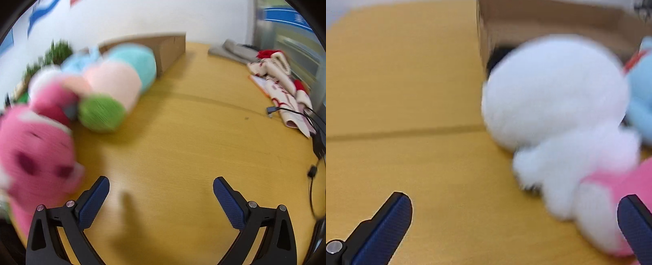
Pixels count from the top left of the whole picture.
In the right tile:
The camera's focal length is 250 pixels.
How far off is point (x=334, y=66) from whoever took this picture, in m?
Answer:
~0.377 m
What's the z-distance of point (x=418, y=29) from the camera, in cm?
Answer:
~49.1 cm
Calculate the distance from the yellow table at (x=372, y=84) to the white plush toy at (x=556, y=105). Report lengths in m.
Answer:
~0.279 m
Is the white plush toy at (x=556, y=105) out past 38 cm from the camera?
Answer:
no
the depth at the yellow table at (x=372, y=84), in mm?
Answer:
~337 mm
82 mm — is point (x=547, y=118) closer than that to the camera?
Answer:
no
